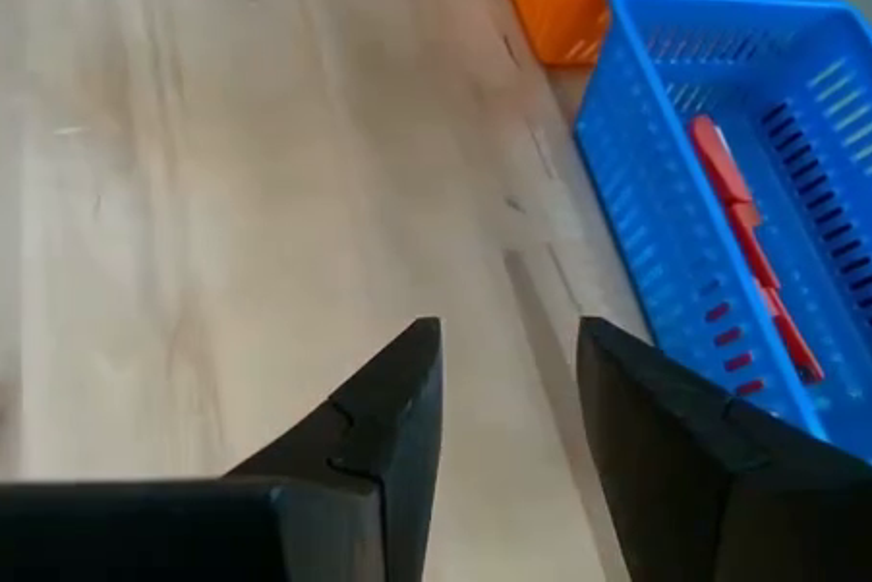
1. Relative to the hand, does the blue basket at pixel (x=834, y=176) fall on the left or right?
Pretty sure it's right.
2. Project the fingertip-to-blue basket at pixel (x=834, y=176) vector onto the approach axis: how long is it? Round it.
Around 14 centimeters to go.
